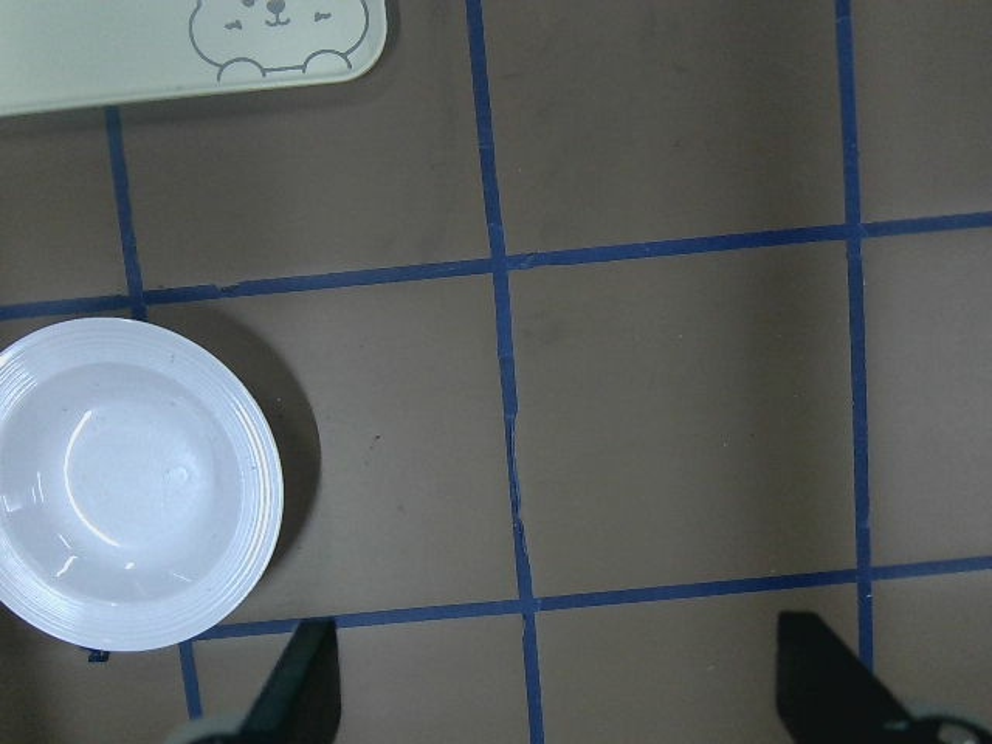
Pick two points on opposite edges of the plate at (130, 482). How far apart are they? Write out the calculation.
Real span ≈ 21.8 cm
Opposite edges: (142, 323), (142, 650)
Apparent span = 650 - 323 = 327 px
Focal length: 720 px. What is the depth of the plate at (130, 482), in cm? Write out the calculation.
Distance from the camera = focal length * real span / apparent span = 720 * 21.8 / 327 = 48.0 cm
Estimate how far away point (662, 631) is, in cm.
51.2
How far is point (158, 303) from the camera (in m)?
0.486
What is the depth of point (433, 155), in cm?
47.7
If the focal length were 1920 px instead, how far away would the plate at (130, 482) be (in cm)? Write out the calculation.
Distance from the camera = focal length * real span / apparent span = 1920 * 21.8 / 327 = 128.0 cm
